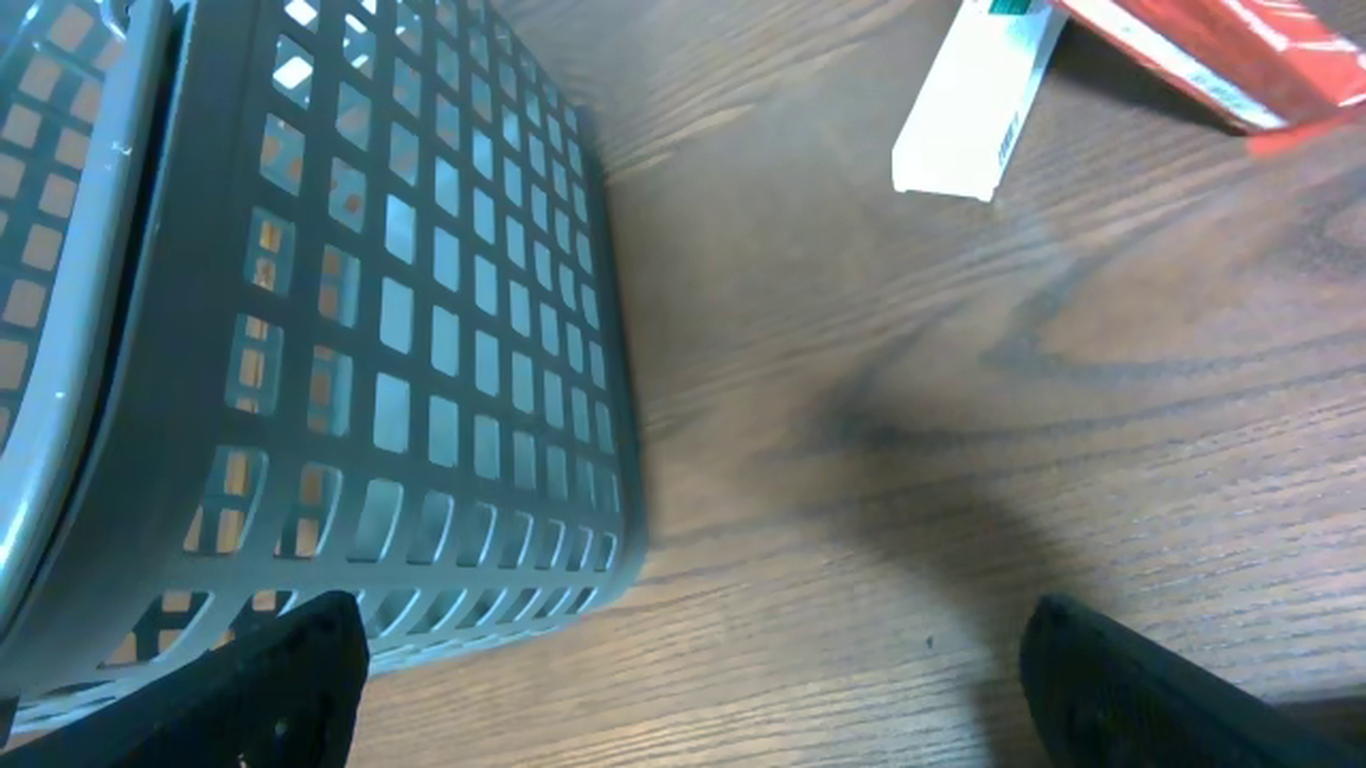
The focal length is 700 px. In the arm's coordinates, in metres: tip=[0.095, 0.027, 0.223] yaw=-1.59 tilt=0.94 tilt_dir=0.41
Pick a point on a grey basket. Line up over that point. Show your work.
Grey basket: at (314, 395)
Spot straight below the gripper: (959, 644)
Error right in the picture ≈ -0.123 m
Error up in the picture ≈ 0.061 m
Picture right, in the arm's axes = (cos(yaw), sin(yaw)) = (cos(-1.59), sin(-1.59)) = (-0.019, -1.000)
Picture up, in the arm's axes = (-sin(yaw), cos(yaw)) = (1.000, -0.019)
Move = error right × picture right + error up × picture up = -0.123 × (-0.019, -1.000) + 0.061 × (1.000, -0.019) = (0.063, 0.122) m
New position = tip + move = (0.095, 0.027) + (0.063, 0.122) = (0.158, 0.149) m
Distance to move = √(0.063² + 0.122²) = 0.137 m
Lined up already (within 0.02 m)? 0.137 ≥ 0.02, so no
